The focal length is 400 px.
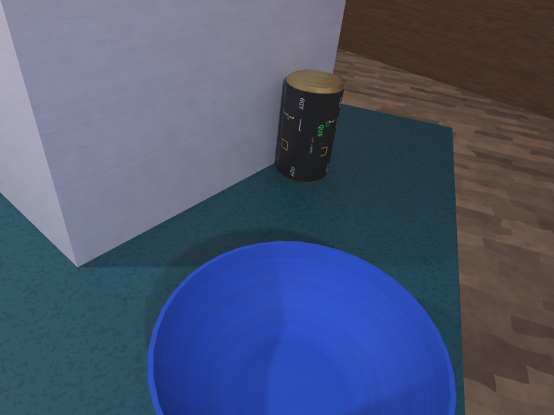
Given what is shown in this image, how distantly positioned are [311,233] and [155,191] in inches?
6.43

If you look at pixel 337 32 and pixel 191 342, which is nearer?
pixel 191 342

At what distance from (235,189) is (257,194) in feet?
0.09

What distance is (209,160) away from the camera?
429mm

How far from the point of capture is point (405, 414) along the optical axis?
251 mm

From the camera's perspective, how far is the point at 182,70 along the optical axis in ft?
1.14

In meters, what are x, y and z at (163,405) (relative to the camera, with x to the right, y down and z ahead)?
(-0.061, 0.107, 0.217)

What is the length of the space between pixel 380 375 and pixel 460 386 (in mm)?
67

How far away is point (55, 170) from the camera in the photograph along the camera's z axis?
300 millimetres

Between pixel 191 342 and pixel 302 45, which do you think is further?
pixel 302 45

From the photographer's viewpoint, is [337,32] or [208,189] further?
[337,32]

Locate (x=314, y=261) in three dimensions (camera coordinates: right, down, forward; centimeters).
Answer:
(3.0, 4.4, 32.5)

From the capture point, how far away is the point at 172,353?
257 millimetres

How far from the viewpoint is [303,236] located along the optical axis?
0.42 meters

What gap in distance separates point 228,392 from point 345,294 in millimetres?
114

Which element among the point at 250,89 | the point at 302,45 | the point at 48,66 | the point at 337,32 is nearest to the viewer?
the point at 48,66

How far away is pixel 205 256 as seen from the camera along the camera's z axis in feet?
1.25

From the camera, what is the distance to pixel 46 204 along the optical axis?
1.110ft

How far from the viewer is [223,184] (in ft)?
1.53

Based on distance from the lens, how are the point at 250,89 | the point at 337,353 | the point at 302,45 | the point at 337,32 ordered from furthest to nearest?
the point at 337,32 → the point at 302,45 → the point at 250,89 → the point at 337,353

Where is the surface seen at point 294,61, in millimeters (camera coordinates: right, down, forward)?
(20, -169, 467)

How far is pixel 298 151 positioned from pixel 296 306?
206mm

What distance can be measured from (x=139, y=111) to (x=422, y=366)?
0.29 metres
